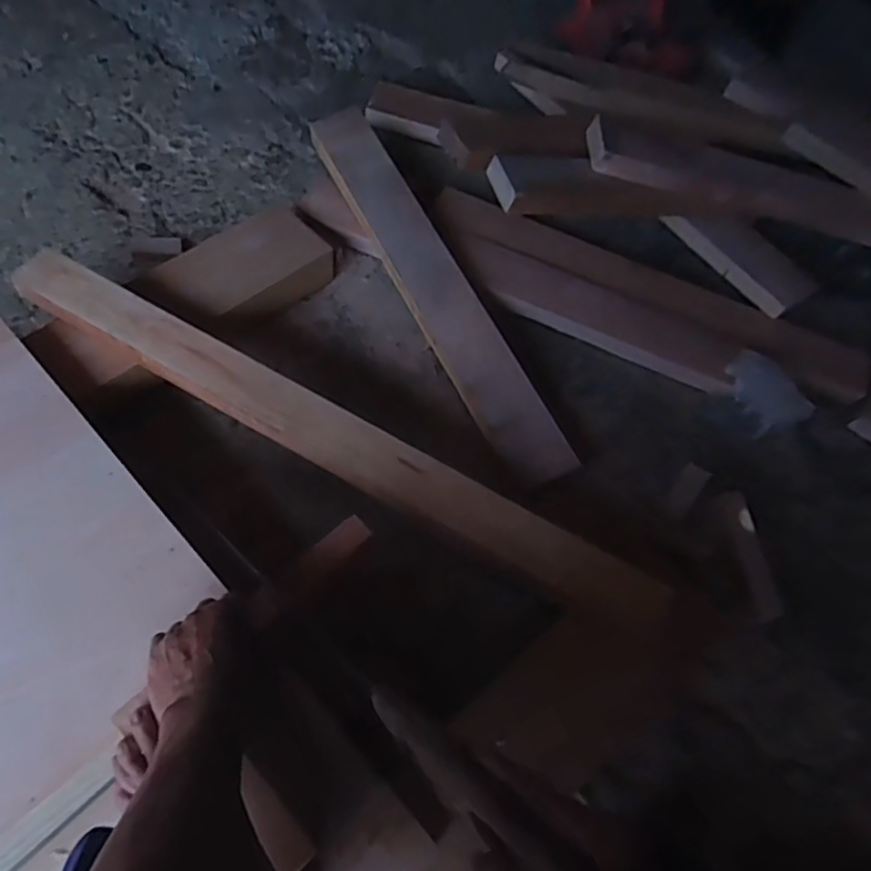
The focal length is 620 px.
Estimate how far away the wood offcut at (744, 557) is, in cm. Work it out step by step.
Opposite edges: (723, 493), (771, 621)
Physical size ≈ 15.7 cm
Size in pixels = √((771 − 723)² + (621 − 493)²) = 137 px
Distance from the camera = focal length × physical size ÷ size in pixels = 620 × 15.7 ÷ 137 = 71.1 cm
